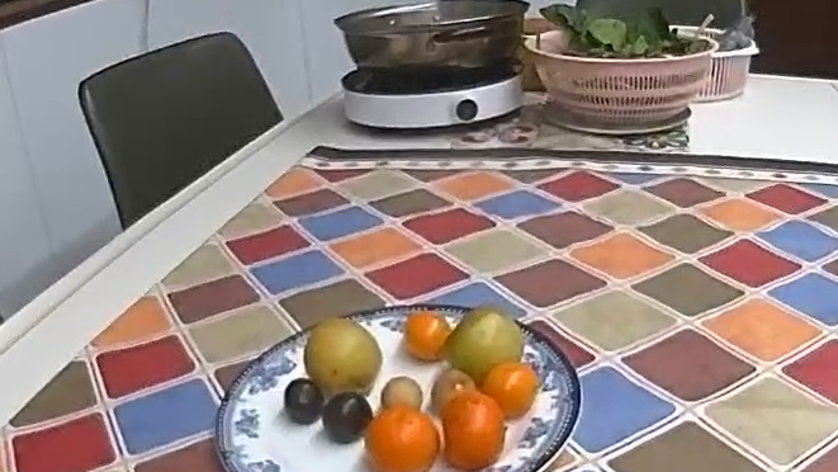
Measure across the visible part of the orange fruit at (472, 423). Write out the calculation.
Real size ~ 4.1 cm
Endpoints: (471, 392), (476, 470)
Size in the image = sqrt((476 - 471)**2 + (470 - 392)**2) = 78 px
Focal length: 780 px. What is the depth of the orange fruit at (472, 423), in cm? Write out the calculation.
Depth = focal length * real size / size in the image = 780 * 4.1 / 78 = 41.0 cm
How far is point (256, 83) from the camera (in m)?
1.245
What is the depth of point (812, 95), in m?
1.071
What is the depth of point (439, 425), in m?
0.455
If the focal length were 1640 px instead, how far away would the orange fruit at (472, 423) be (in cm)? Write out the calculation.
Depth = focal length * real size / size in the image = 1640 * 4.1 / 78 = 86.2 cm
